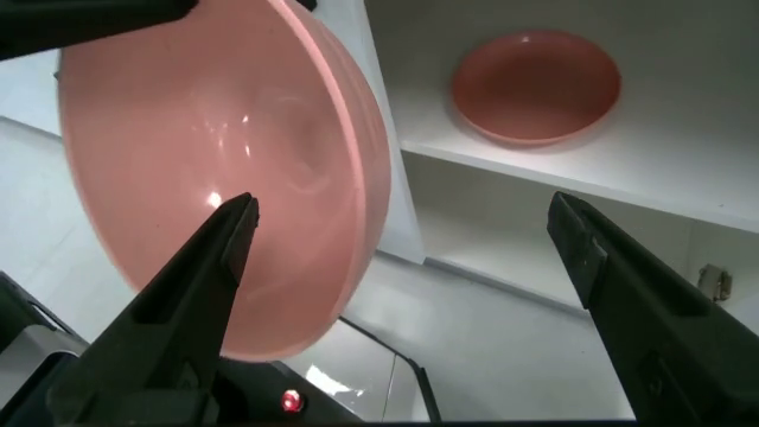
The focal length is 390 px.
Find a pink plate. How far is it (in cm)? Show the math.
Position in the image: (536, 87)
Opposite edges: (458, 109), (616, 66)
Size in pixels = √((616 − 458)² + (109 − 66)²) = 164 px
Physical size ≈ 16.4 cm
Distance from the camera = focal length × physical size ÷ size in pixels = 390 × 16.4 ÷ 164 = 39.0 cm
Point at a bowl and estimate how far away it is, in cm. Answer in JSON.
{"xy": [225, 166], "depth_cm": 17.1}
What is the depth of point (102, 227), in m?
0.152
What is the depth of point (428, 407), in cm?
46.3
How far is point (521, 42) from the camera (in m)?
0.449
